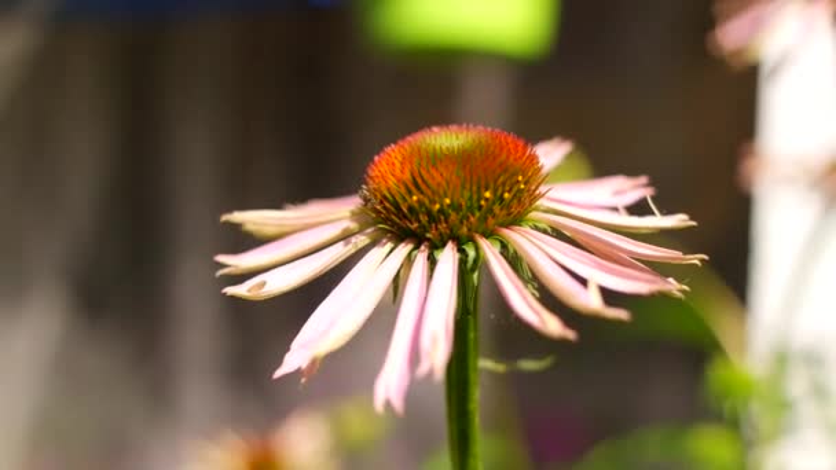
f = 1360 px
### How far into the scene is the point at (x=422, y=171), counting from the camera in millimeters? Format: JSON
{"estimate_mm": 265}

### How far into the scene is the drooping petal at (x=616, y=241), counting from the camera in millimeters? Format: JSON
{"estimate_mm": 230}

### How far into the scene is the green leaf at (x=516, y=364), counting from the camera in millimeters? Format: JSON
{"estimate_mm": 237}

### How far into the scene is the spiky disc floret at (x=453, y=183), counting from the camera in millimeters? Format: JSON
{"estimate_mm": 262}

### How far into the scene is the point at (x=400, y=220), counting from the camera in millimeters? Format: JSON
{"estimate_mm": 256}

### How far into the scene is the point at (x=458, y=173), counting from the camera in millimeters? Format: JSON
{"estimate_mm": 266}

### In this picture, how far from the camera is the point at (x=459, y=230) in millimeters? Format: JSON
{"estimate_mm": 248}

